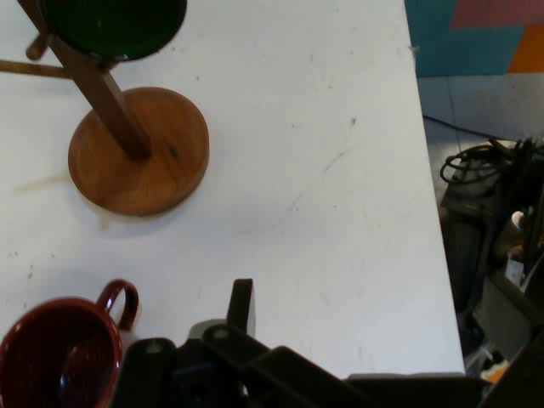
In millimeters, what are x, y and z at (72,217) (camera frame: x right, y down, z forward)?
(-206, 14, 533)

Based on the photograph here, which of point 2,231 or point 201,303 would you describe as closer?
point 201,303

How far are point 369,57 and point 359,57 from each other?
0.011 meters

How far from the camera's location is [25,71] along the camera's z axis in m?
0.407

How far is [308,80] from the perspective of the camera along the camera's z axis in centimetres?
56.6

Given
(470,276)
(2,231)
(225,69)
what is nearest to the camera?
(2,231)

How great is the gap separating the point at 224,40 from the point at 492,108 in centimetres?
79.7

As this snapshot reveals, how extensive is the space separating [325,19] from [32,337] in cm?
44.7

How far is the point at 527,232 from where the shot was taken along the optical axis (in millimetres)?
804

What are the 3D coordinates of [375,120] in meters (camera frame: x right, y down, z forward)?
(0.106, -0.086, 0.534)

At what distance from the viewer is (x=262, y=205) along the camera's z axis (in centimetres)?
51.0

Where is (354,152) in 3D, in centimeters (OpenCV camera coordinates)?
(8.4, -5.2, 52.2)

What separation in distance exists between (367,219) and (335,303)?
87 mm

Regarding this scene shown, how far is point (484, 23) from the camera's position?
104.4 centimetres

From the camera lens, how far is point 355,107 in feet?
1.782

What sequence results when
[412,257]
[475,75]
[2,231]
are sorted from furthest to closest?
[475,75] → [2,231] → [412,257]

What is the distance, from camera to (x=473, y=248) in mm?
890

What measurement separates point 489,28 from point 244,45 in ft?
2.231

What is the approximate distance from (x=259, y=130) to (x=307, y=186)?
86mm

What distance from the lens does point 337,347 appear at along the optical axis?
1.451 ft

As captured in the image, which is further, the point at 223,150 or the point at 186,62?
the point at 186,62

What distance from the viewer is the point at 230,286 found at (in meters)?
0.477

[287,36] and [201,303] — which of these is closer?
[201,303]
